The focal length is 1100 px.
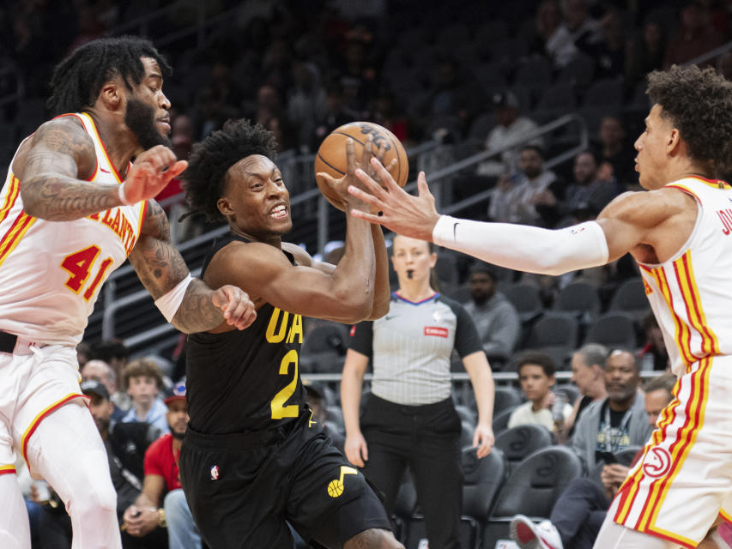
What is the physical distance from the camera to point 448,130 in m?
13.4

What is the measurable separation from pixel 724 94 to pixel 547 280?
7.00 metres

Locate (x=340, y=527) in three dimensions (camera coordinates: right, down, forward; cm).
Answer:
(-10, 97, 421)

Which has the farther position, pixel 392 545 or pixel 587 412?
pixel 587 412

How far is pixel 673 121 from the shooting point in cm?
409

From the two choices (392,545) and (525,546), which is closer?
(392,545)

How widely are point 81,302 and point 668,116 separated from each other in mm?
2318

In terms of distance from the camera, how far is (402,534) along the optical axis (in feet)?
25.6

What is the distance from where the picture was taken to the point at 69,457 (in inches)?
150

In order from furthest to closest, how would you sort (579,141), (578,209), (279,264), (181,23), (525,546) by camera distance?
(181,23), (579,141), (578,209), (525,546), (279,264)

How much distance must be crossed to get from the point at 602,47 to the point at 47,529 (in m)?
9.08

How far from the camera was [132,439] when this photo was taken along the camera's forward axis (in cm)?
829

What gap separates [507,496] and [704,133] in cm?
400

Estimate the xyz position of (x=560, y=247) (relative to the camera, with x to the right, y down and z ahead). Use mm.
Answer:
(673, -93, 3781)

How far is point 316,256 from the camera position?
39.0 ft

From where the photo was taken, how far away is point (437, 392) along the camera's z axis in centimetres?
687

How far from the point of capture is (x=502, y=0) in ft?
55.4

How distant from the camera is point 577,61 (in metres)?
13.5

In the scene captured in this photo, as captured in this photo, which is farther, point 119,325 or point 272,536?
point 119,325

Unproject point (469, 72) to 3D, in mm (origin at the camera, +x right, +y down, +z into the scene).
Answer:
(1386, -2698, 14620)

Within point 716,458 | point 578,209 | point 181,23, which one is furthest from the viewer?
point 181,23

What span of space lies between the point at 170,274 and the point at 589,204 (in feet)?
21.6

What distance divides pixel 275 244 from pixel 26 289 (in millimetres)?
1052
